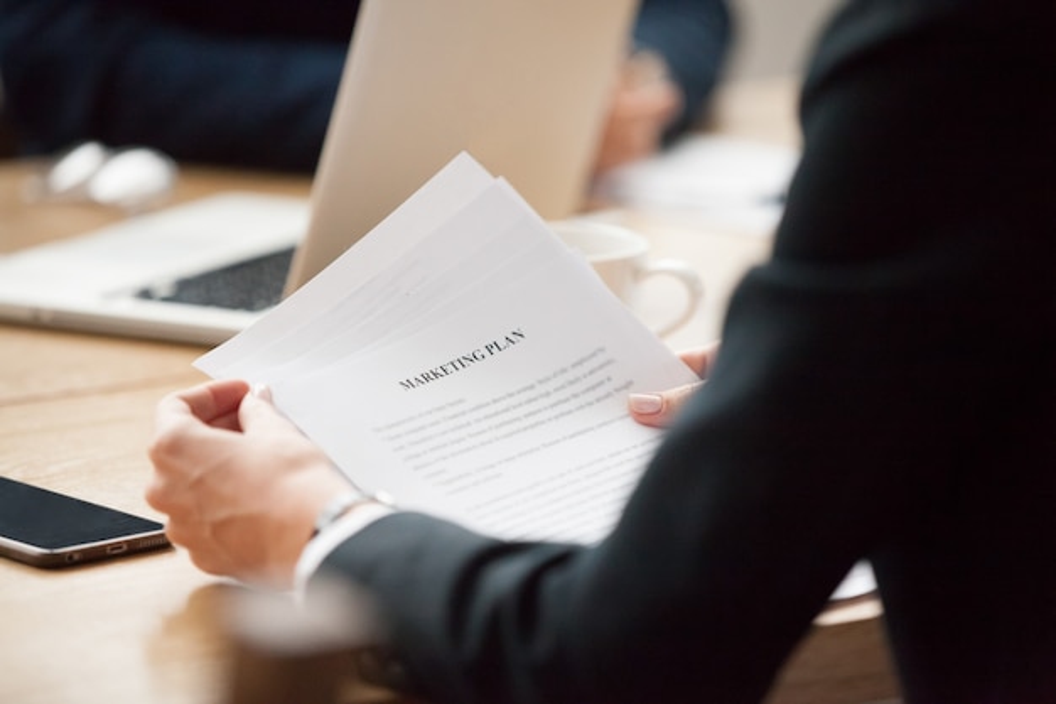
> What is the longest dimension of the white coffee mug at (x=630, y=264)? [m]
0.13m
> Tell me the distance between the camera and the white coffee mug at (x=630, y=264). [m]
1.65m
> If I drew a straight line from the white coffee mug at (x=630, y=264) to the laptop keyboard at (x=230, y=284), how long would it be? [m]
0.35m
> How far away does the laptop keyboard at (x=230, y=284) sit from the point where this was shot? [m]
1.79m
